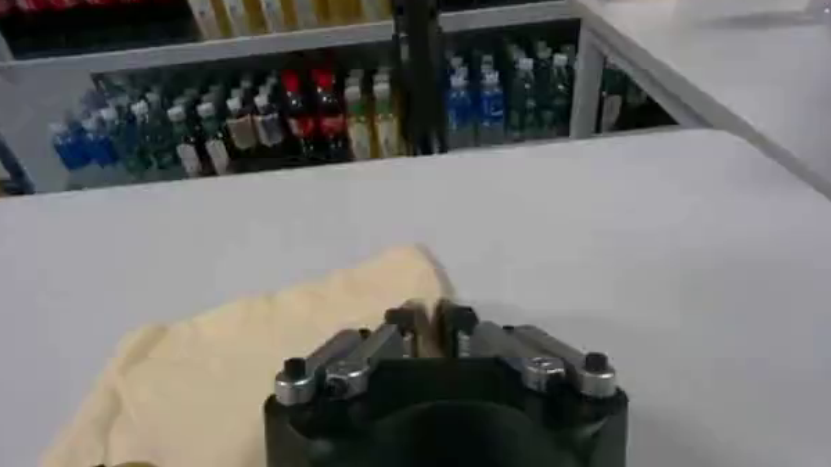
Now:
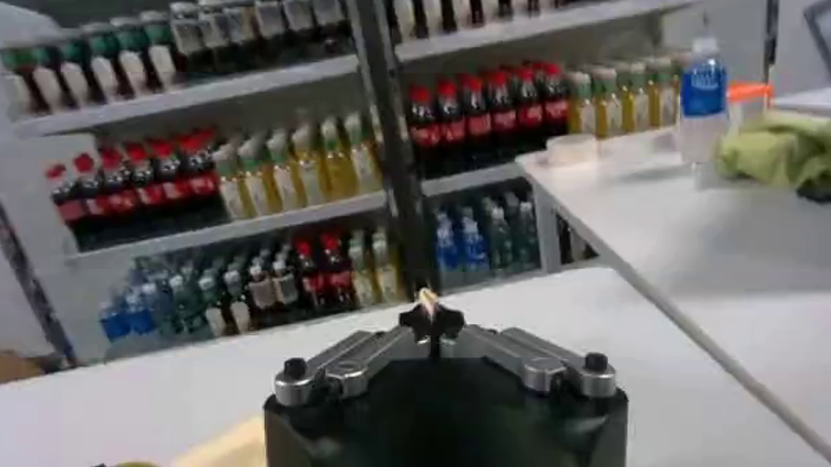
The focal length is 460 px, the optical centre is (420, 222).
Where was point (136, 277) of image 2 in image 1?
[94, 100]
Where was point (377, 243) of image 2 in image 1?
[378, 85]
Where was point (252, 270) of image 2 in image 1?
[230, 104]
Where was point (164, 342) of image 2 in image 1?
[129, 178]
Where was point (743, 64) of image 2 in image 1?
out of view
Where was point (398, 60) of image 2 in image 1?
out of view
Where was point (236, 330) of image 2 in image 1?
[213, 171]
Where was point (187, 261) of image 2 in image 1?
[153, 86]
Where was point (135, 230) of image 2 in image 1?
[81, 38]
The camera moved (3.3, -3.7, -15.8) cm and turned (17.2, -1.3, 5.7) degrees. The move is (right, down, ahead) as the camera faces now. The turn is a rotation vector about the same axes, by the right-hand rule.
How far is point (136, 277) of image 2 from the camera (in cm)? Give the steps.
In image 1: (94, 100)
Lens distortion: small
Without the rotation = (94, 100) rotated by (-17.2, 1.3, -5.7) degrees = (113, 272)
Shift in x = 113 − 136 = -23 px
Pixels from centre = 113 − 420 = -307 px
Depth = (focal length × move right − pixels from centre × move ahead) / shift = (460 × 3.3 − (-307) × (-15.8)) / (-23) = (1518 − 4850.6) / (-23) = -3332.6 / (-23) = 144.9 cm
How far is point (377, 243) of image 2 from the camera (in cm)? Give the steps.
In image 1: (378, 85)
Lens distortion: small
Without the rotation = (378, 85) rotated by (-17.2, 1.3, -5.7) degrees = (384, 231)
Shift in y = 231 − 243 = -12 px
Pixels from centre = 231 − 222 = 9 px
Depth = (focal length × move down − pixels from centre × move ahead) / shift = (460 × (-3.7) − 9 × (-15.8)) / (-12) = (-1702 − (-142.2)) / (-12) = -1559.8 / (-12) = 130.0 cm
